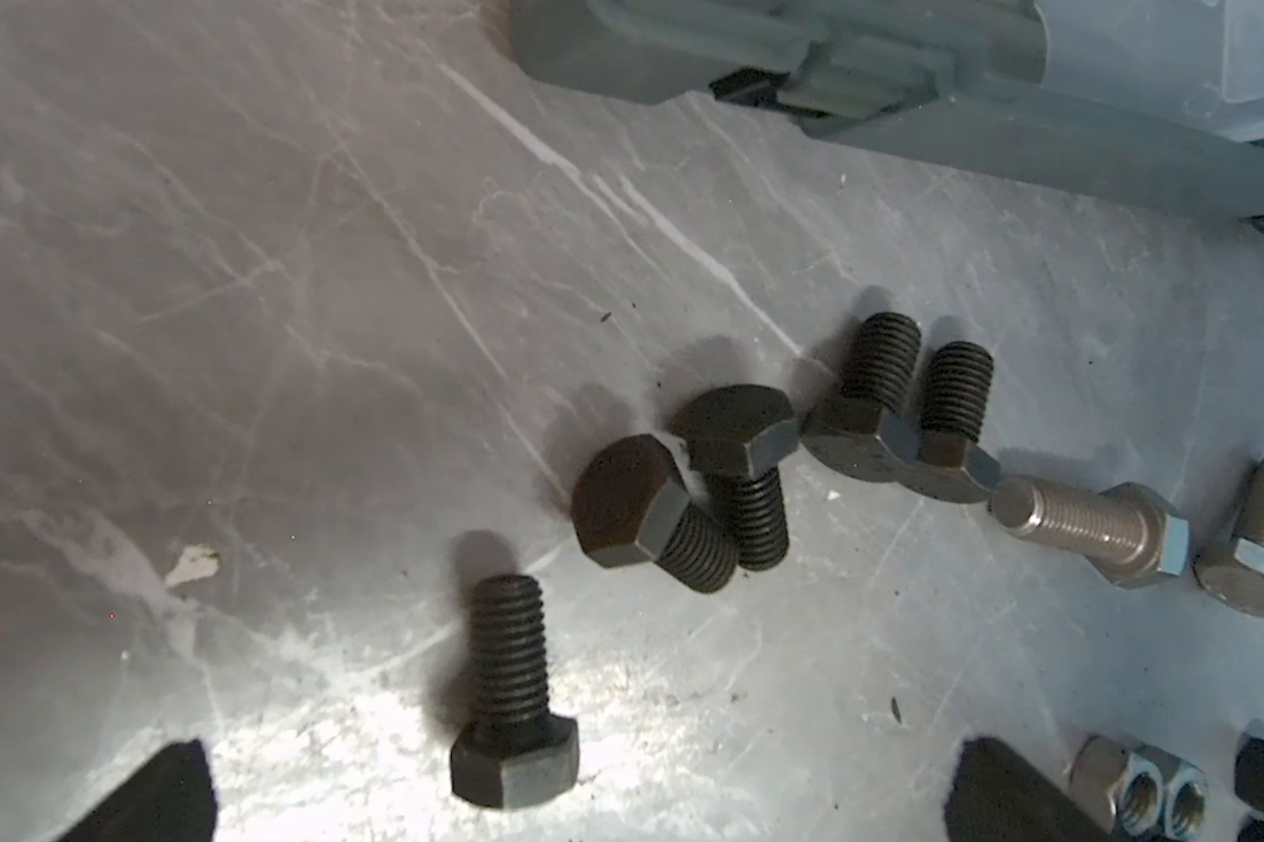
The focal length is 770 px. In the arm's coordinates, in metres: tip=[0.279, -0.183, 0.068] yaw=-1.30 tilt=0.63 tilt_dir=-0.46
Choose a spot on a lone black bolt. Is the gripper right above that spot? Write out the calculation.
Lone black bolt: at (512, 701)
Where the gripper would land: (447, 634)
Offset right in the image ≈ 0.008 m
Offset up in the image ≈ -0.007 m
Image right, in the arm's axes = (cos(yaw), sin(yaw)) = (cos(-1.30), sin(-1.30)) = (0.267, -0.964)
Image up, in the arm's axes = (-sin(yaw), cos(yaw)) = (0.964, 0.267)
Move = offset right · image right + offset up · image up = 0.008 · (0.267, -0.964) + (-0.007) · (0.964, 0.267) = (-0.005, -0.010) m
Goal = tip + move = (0.279, -0.183) + (-0.005, -0.010) = (0.274, -0.193) m
Distance to move = √((-0.005)² + (-0.010)²) = 0.011 m
Lined up (within 0.02 m)? 0.011 < 0.02, so yes
